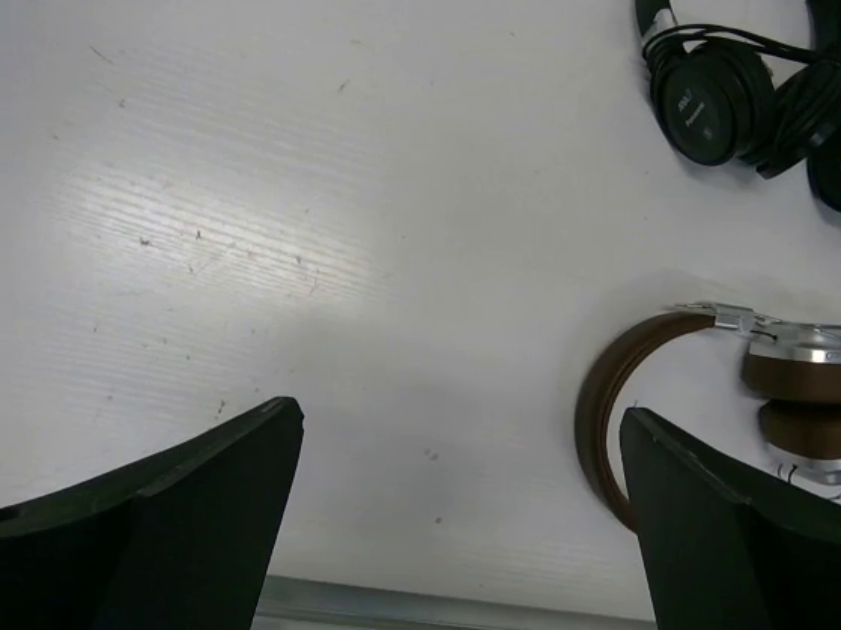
Input: Pushing the brown headband leftward: does that bring it nearer the image centre?
Output: yes
Input: Which way must the camera pan, right or left, for the brown headband to arrive at the middle of the frame?
Output: right
Input: If this picture were rotated 90 degrees clockwise, which of the brown headband or the black headphones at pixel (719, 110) would be further left?
Output: the brown headband
Input: Which side edge of the frame is the black headphones closest to: left or right?
Output: right
